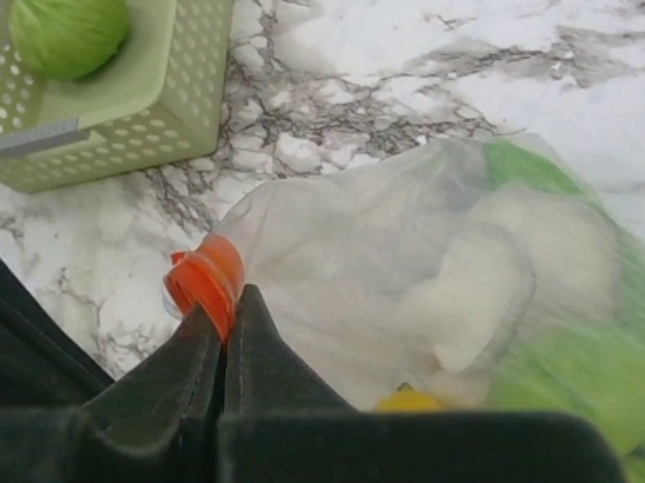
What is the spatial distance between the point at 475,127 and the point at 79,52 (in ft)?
1.015

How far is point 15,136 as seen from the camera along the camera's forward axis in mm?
434

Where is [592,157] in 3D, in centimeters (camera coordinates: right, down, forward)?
(14.3, -4.5, 36.0)

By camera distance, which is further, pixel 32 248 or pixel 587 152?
pixel 32 248

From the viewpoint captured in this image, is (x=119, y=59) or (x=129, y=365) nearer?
(x=129, y=365)

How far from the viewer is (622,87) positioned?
1.209 feet

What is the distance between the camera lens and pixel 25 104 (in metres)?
0.543

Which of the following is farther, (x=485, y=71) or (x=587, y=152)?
(x=485, y=71)

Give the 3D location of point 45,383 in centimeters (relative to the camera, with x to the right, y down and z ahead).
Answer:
(-6.9, 3.6, 15.9)

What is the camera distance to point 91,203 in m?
0.493

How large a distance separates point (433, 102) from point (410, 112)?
1.5cm

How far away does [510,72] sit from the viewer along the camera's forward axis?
0.398m

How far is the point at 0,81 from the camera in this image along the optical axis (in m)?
0.522

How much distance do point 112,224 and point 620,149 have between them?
336mm

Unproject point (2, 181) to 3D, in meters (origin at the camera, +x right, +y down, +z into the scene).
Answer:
(-0.257, -0.048, 0.503)

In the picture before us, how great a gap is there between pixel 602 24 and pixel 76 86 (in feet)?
1.339

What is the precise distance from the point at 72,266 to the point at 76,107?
148 millimetres

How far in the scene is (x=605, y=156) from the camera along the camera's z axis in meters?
0.358

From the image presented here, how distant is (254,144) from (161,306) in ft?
0.419

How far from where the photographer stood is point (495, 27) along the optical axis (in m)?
0.414

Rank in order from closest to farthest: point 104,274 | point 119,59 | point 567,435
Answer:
1. point 567,435
2. point 104,274
3. point 119,59

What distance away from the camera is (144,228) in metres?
0.463

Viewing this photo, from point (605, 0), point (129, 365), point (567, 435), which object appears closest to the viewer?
point (567, 435)
